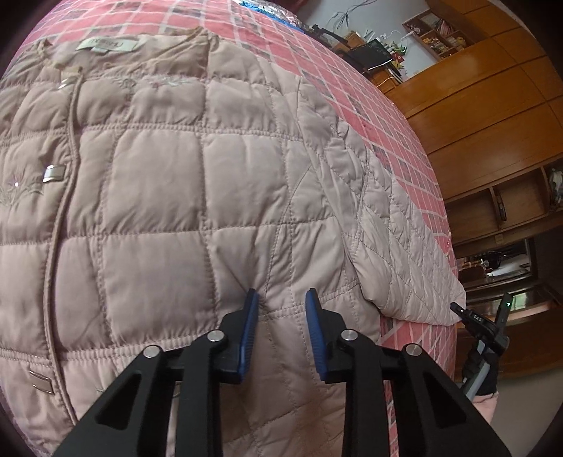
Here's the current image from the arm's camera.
The additional distance from the camera to point [236, 196], beyond point [386, 354], is 4.8 centimetres.
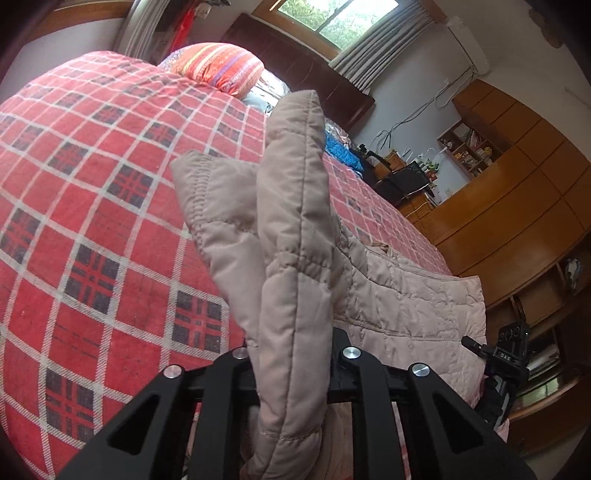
The additional distance from the camera to point [127, 294], beyond point [316, 346], is 6.2 centimetres.
